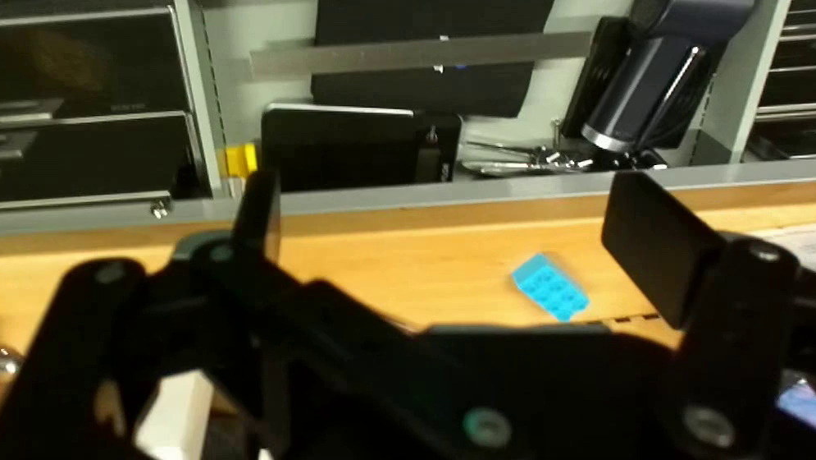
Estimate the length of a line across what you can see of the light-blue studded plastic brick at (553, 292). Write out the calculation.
Actual size ≈ 7.0 cm
Edge pixels: (523, 264), (575, 313)
Size in the image = √((575 - 523)² + (313 - 264)²) = 71 px
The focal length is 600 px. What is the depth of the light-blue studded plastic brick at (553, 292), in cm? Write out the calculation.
Distance from the camera = focal length × actual size / size in the image = 600 × 7.0 / 71 = 59.2 cm
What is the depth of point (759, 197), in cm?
56.0
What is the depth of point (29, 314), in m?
0.558
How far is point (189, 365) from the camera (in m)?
0.114
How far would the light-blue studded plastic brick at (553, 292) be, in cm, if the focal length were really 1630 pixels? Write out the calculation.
Distance from the camera = focal length × actual size / size in the image = 1630 × 7.0 / 71 = 160.7 cm
